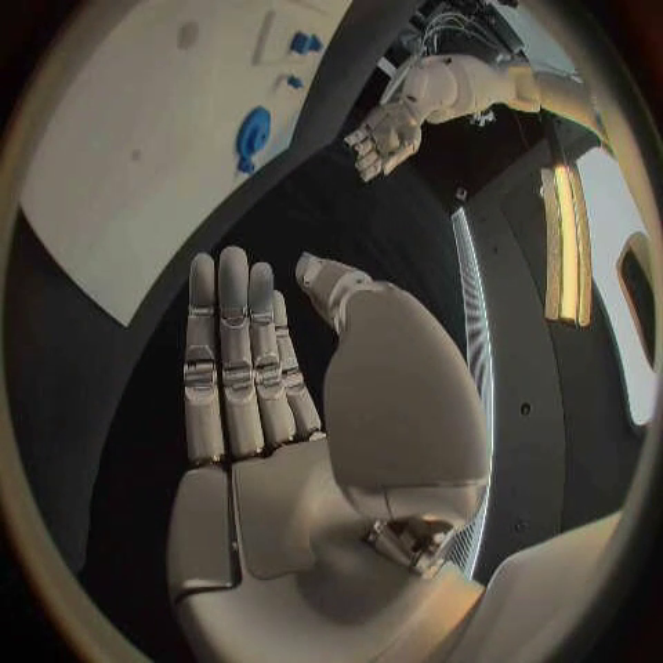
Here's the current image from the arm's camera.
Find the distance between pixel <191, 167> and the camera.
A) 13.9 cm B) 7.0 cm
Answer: A
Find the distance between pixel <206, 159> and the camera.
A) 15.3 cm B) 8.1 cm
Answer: A
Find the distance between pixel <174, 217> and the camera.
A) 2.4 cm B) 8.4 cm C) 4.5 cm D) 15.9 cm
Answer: D
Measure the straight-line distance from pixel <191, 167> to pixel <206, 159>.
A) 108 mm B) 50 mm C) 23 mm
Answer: C
